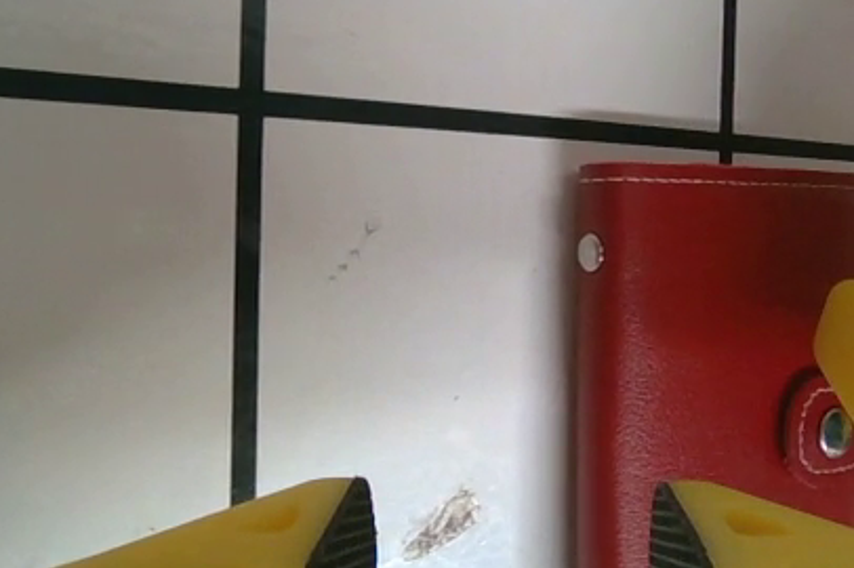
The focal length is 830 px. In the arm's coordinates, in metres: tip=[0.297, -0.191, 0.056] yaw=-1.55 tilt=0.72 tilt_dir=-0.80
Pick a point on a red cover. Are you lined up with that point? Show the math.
Red cover: at (703, 388)
Going straight down, the gripper lands at: (350, 426)
Offset right in the picture ≈ 0.062 m
Offset up in the picture ≈ 0.003 m
Picture right, in the arm's axes = (cos(yaw), sin(yaw)) = (cos(-1.55), sin(-1.55)) = (0.021, -1.000)
Picture up, in the arm's axes = (-sin(yaw), cos(yaw)) = (1.000, 0.021)
Move = offset right * picture right + offset up * picture up = 0.062 * (0.021, -1.000) + 0.003 * (1.000, 0.021) = (0.004, -0.062) m
New position = tip + move = (0.297, -0.191) + (0.004, -0.062) = (0.301, -0.253) m
Length of the move = sqrt(0.004^2 + (-0.062)^2) = 0.062 m
Lined up (within 0.02 m)? 0.062 >= 0.02, so no
